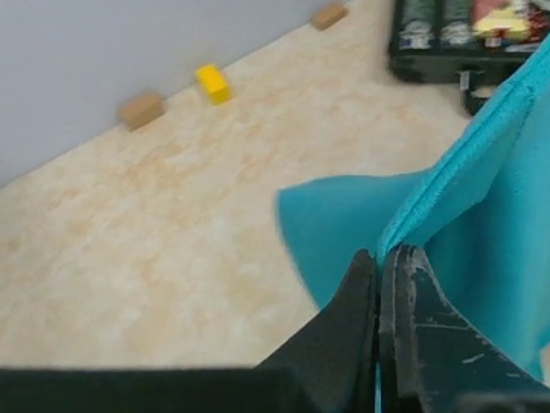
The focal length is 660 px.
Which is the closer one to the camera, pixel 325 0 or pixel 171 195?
pixel 171 195

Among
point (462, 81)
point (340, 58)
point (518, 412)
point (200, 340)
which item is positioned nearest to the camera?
point (518, 412)

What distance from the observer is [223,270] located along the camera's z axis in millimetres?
731

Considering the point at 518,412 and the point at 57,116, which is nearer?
the point at 518,412

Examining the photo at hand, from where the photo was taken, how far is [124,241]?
77.7 centimetres

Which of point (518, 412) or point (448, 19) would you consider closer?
point (518, 412)

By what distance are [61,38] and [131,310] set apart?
0.31 meters

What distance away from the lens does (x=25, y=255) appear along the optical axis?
2.602 ft

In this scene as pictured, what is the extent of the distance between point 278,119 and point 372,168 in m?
0.14

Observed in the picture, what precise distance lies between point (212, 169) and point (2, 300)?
0.26m

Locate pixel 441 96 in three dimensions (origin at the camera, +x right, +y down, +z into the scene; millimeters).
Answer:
(211, -140, 813)

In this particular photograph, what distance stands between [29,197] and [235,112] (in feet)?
0.86

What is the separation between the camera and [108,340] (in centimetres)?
71.2

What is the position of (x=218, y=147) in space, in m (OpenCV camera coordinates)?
(-0.065, -0.074, 0.829)

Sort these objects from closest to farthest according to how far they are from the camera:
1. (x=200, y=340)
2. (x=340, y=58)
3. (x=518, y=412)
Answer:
(x=518, y=412)
(x=200, y=340)
(x=340, y=58)

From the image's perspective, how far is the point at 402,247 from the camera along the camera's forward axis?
5.54 inches

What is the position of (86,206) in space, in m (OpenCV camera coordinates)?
(-0.214, -0.001, 0.815)

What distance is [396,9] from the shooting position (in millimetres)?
837

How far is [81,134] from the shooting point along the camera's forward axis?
86.8 centimetres

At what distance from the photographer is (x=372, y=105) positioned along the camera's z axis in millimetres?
824

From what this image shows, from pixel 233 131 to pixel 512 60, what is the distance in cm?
35.4

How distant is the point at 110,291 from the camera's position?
29.29 inches

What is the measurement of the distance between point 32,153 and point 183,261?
24.9cm
